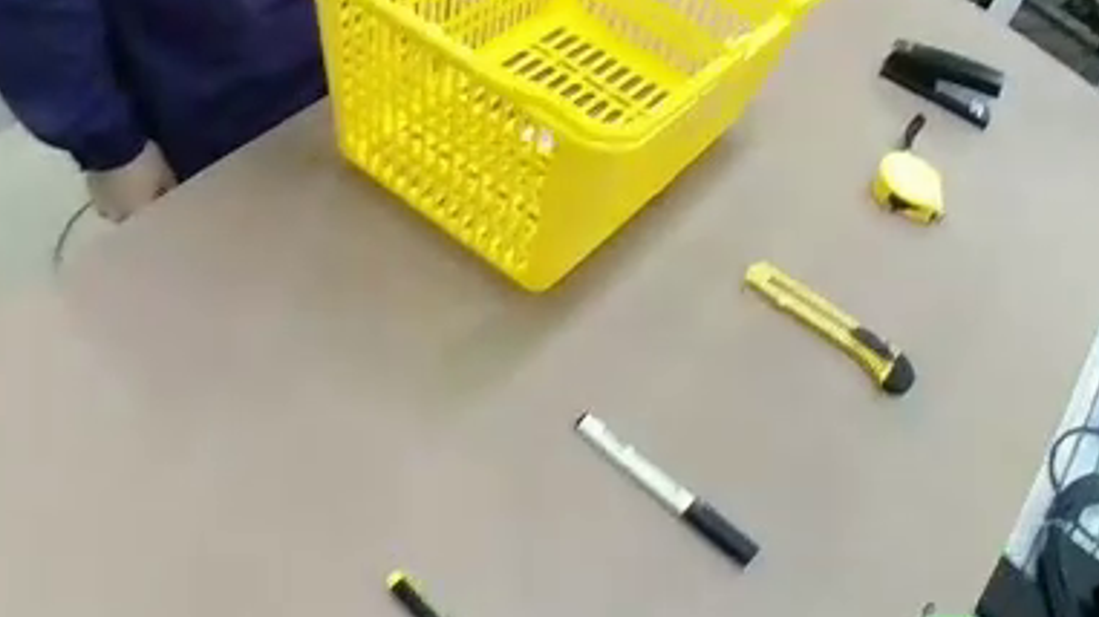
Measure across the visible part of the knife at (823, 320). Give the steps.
True size ≈ 14.3 cm
Opposite edges: (754, 267), (909, 386)
Size in pixels = √((909 − 754)² + (386 − 267)²) = 195 px
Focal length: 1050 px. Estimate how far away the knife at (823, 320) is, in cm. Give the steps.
Distance from the camera = focal length × true size / size in pixels = 1050 × 14.3 / 195 = 77.0 cm
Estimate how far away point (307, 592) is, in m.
0.548
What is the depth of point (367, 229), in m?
0.707
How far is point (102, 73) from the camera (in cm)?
80.1
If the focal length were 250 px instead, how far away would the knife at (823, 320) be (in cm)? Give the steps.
Distance from the camera = focal length × true size / size in pixels = 250 × 14.3 / 195 = 18.3 cm
